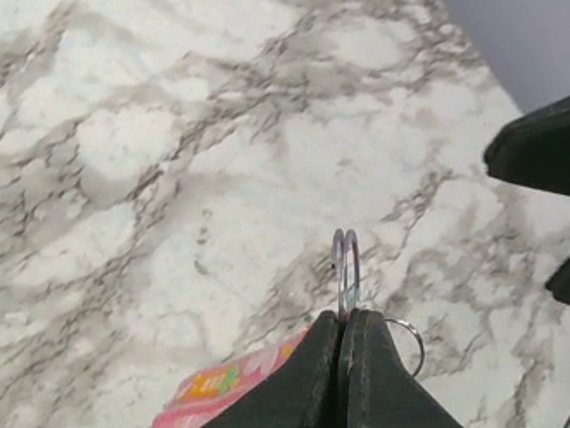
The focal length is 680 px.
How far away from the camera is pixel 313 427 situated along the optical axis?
0.08 meters

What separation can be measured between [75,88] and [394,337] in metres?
0.24

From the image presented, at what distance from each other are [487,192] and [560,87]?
174mm

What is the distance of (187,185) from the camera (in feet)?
1.35

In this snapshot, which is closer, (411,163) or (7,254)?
(7,254)

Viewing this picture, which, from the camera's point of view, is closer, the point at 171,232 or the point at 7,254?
the point at 7,254

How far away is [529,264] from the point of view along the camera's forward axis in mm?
547

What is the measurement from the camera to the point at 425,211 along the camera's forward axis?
51.0 cm

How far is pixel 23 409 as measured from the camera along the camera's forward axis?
0.32m

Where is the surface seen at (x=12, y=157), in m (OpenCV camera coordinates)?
(-0.137, -0.028, 0.368)

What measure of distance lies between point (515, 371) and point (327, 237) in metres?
0.18

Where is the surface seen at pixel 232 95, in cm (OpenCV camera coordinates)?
(-3.4, -7.8, 46.3)

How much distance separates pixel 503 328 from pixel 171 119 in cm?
28.3

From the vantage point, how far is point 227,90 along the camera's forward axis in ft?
1.52

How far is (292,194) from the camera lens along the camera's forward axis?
45.1 centimetres

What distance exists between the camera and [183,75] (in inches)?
17.69

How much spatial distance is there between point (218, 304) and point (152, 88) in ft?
0.47

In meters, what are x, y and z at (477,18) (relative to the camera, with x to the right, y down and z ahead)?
(0.197, -0.200, 0.678)

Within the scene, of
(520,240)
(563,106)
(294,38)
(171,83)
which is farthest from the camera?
(520,240)

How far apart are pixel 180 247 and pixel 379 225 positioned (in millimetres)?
152

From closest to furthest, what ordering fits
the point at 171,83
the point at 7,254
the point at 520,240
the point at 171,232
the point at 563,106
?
the point at 563,106, the point at 7,254, the point at 171,232, the point at 171,83, the point at 520,240

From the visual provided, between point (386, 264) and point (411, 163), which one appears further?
point (411, 163)

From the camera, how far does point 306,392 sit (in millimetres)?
94
